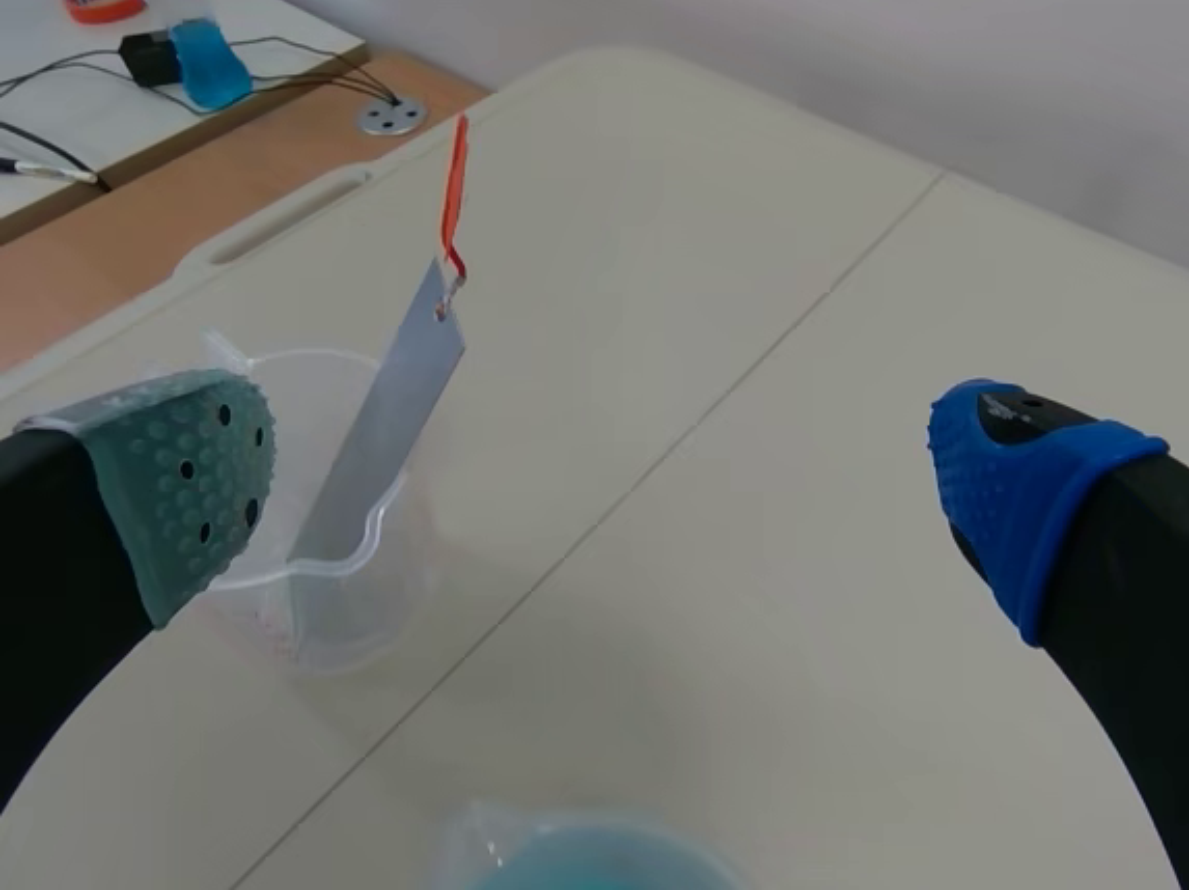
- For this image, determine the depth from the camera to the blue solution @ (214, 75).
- ~0.886 metres
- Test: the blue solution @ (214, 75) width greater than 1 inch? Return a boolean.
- true
